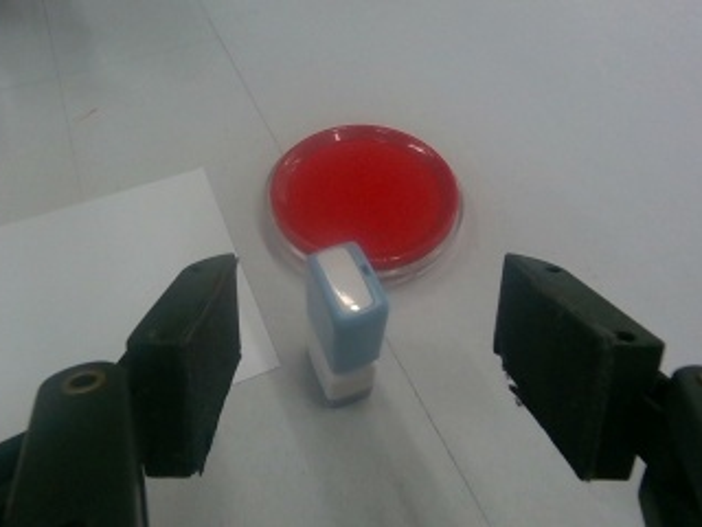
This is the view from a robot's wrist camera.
Between the spot at pixel <248, 499> and the spot at pixel <183, 185>, the object deeper in the scene is the spot at pixel <183, 185>.
Between the small upright blue-and-white stamp at pixel <345, 323> and the spot at pixel <66, 363>, the object deeper in the scene is the spot at pixel <66, 363>.
Between the spot at pixel <639, 141> and the spot at pixel <567, 369>, the object deeper in the scene is the spot at pixel <639, 141>.
